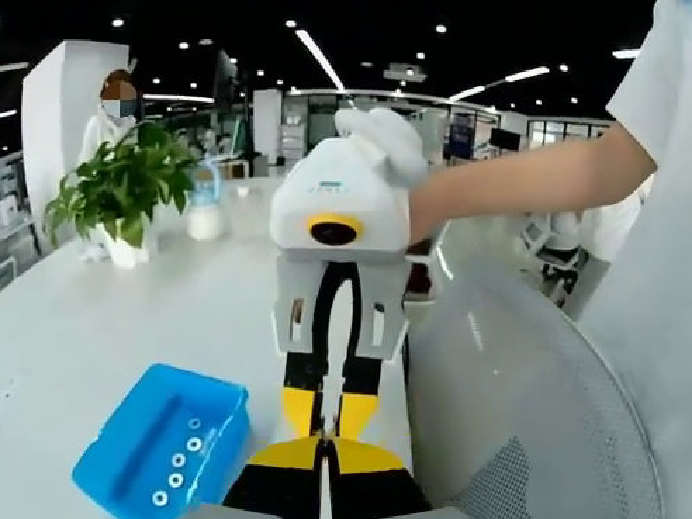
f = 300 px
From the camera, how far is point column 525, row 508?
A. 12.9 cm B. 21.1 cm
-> A
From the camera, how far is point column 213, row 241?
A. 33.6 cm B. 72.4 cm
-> B
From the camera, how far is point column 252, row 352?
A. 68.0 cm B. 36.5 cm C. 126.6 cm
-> B
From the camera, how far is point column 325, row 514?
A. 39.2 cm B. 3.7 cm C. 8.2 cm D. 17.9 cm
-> D
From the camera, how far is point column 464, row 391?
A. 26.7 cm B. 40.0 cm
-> A
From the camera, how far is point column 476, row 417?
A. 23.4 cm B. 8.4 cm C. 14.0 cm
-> A
